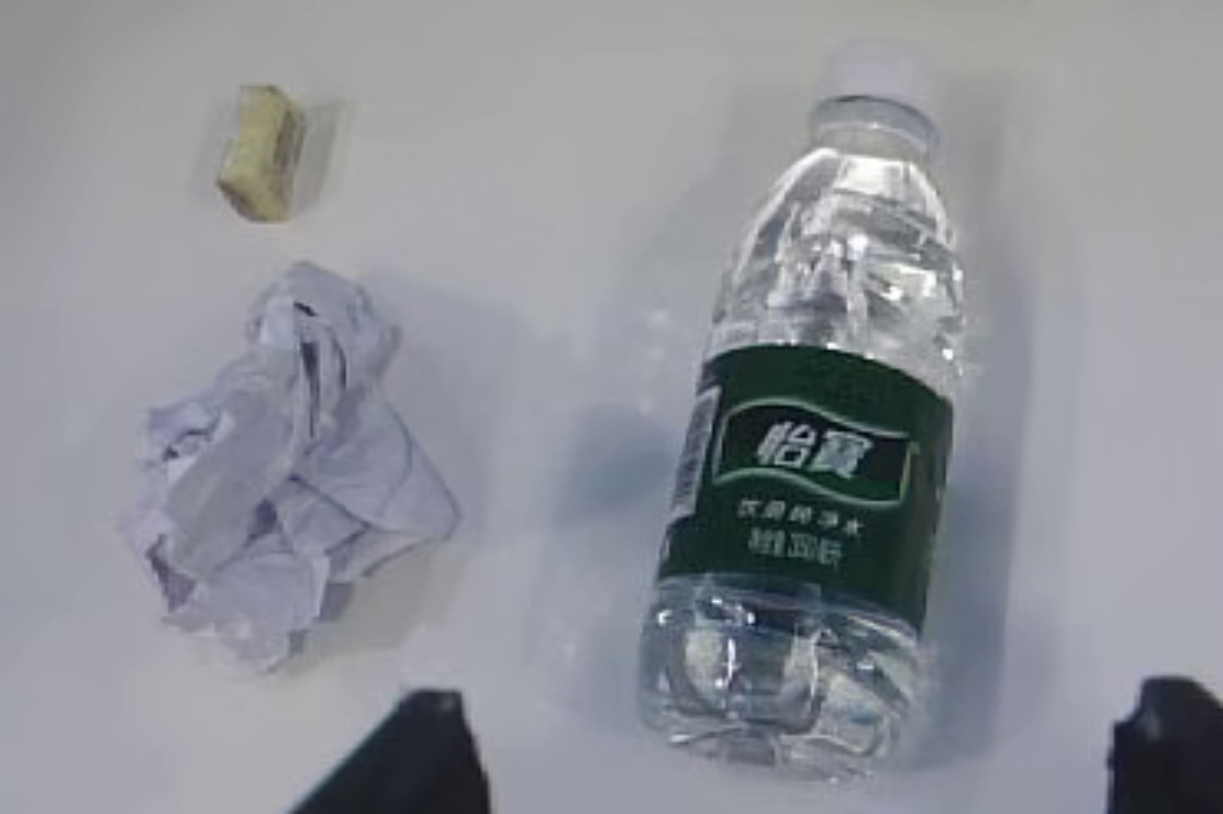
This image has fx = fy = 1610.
The horizontal direction the bottle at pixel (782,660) must move in the image to reach the paper at pixel (285,479) is left.
The vertical direction in the picture that takes the paper at pixel (285,479) to the bottle is down.
